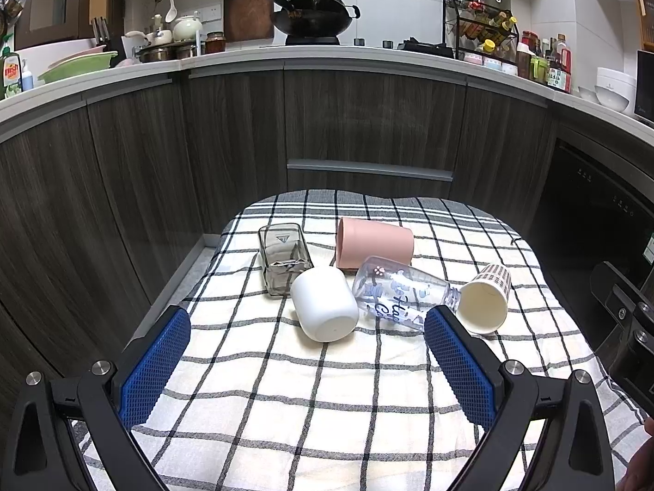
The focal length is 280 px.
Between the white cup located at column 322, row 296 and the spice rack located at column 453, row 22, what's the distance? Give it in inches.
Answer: approx. 54.0 inches
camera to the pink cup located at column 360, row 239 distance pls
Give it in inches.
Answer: approx. 14.8 inches
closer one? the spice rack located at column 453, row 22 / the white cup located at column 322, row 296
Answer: the white cup
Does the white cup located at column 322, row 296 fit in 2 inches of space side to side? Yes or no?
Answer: no
